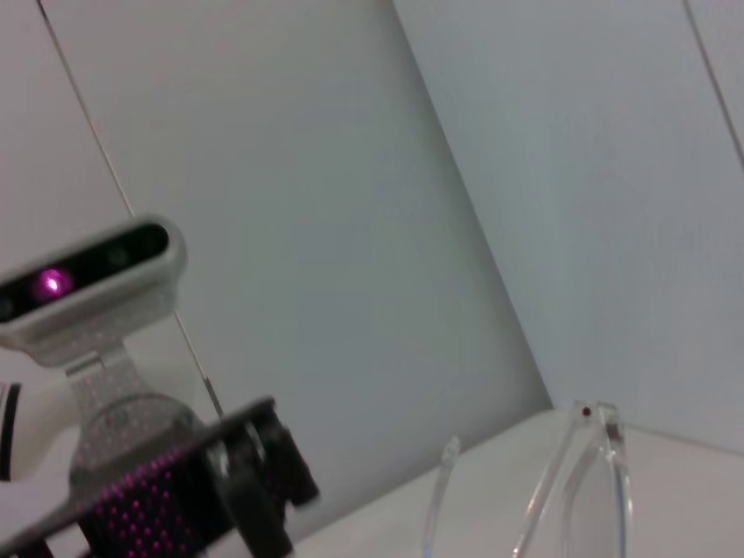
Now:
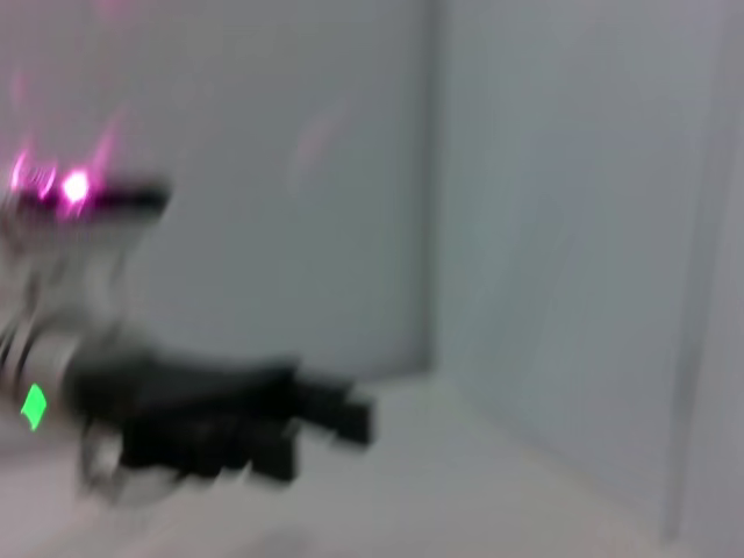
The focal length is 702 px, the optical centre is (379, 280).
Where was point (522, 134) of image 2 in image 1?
[533, 193]
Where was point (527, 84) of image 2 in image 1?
[519, 149]
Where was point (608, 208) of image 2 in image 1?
[636, 226]
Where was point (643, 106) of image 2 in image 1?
[623, 122]
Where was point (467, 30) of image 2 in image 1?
[453, 128]
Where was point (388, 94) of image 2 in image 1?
[403, 208]
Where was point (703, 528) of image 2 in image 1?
out of view
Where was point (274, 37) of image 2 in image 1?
[286, 198]
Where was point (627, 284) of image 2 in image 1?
[685, 289]
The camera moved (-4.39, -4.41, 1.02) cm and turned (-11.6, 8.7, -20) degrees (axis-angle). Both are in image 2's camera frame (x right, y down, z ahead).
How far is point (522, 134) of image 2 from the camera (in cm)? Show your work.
Match in image 1: (533, 193)
Lens distortion: small
Corrected for the turn = (533, 193) rotated by (11.6, -8.7, 20) degrees = (475, 91)
Parallax in x = 475 - 522 = -47 px
Pixels from centre = 475 - 379 = 96 px
Depth = (focal length * move right - pixels from centre * move ahead) / parallax = (702 * (-4.39) - 96 * 1.02) / (-47) = (-3081.78 - 97.92) / (-47) = -3179.7 / (-47) = 67.7 cm
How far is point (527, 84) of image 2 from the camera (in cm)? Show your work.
Match in image 1: (519, 149)
Lens distortion: small
Corrected for the turn = (519, 149) rotated by (11.6, -8.7, 20) degrees = (479, 42)
Parallax in x = 479 - 527 = -48 px
Pixels from centre = 479 - 379 = 100 px
Depth = (focal length * move right - pixels from centre * move ahead) / parallax = (702 * (-4.39) - 100 * 1.02) / (-48) = (-3081.78 - 102) / (-48) = -3183.78 / (-48) = 66.3 cm
